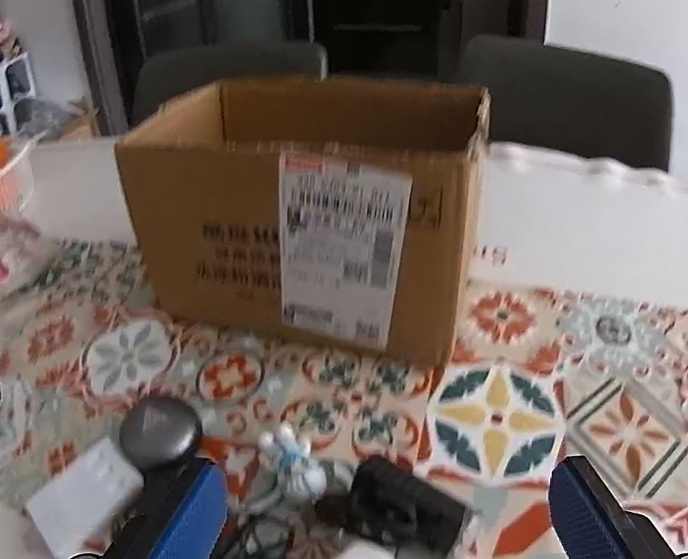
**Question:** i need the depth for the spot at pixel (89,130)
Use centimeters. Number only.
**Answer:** 176.5

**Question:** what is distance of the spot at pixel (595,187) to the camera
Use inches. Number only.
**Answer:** 21.8

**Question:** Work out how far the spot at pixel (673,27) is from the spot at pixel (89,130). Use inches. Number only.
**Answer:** 79.6

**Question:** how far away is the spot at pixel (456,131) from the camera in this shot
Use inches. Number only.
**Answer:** 15.0

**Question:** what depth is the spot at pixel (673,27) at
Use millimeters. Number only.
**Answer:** 1087

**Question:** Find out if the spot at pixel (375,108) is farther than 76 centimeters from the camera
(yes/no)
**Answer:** No.

